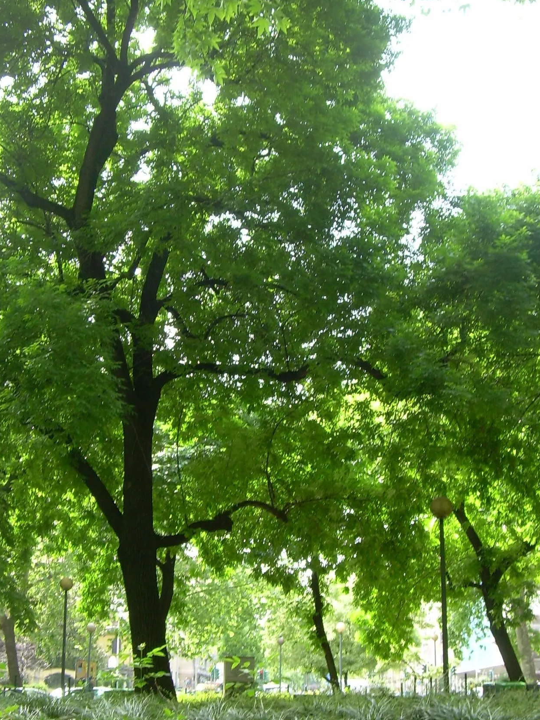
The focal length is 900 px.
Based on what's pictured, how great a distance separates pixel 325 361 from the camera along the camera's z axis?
15425 mm

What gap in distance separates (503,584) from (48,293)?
19.1 meters

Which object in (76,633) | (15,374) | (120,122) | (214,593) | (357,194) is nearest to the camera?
(15,374)

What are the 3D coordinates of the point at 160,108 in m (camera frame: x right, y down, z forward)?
(-1.94, -4.45, 16.09)

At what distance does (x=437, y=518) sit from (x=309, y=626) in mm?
6592

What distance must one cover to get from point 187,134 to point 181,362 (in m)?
3.90

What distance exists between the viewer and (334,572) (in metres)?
23.0

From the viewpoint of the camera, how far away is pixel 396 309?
52.4 feet

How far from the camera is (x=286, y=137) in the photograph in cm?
1410

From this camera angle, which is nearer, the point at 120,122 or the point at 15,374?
the point at 15,374

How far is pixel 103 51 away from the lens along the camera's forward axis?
15716 mm

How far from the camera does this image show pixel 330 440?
1843 cm

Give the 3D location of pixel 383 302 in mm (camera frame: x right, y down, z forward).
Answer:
(1860, -950, 14938)

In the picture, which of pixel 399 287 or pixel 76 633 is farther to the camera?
pixel 76 633

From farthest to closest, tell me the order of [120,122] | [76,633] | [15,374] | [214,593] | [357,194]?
1. [76,633]
2. [214,593]
3. [120,122]
4. [357,194]
5. [15,374]

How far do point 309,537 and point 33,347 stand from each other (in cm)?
922

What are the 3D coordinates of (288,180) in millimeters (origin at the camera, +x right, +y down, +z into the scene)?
(281, -2783, 14127)

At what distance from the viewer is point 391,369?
15432mm

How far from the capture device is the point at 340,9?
13079 millimetres

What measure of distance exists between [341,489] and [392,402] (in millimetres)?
3118

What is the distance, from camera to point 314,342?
15.7 metres

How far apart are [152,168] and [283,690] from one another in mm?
21645

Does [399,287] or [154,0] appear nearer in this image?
[154,0]
